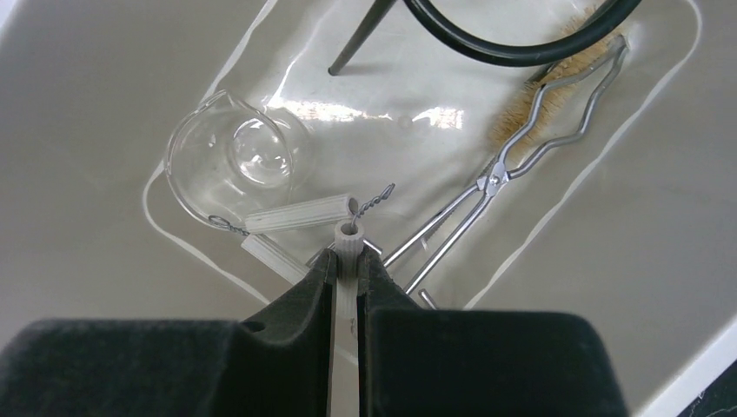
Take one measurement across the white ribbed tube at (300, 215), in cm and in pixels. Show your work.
True size ~ 4.5 cm
Edge pixels: (244, 227), (357, 204)
Size in pixels = sqrt((357 - 244)**2 + (227 - 204)**2) = 115 px
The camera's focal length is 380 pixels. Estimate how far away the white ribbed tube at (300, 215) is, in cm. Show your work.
Distance = focal length * true size / size in pixels = 380 * 4.5 / 115 = 14.9 cm
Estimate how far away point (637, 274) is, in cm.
14.8
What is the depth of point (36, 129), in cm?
11.1
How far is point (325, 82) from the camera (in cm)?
22.7
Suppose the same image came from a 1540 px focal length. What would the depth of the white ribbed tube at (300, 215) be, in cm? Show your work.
Distance = focal length * true size / size in pixels = 1540 * 4.5 / 115 = 60.3 cm
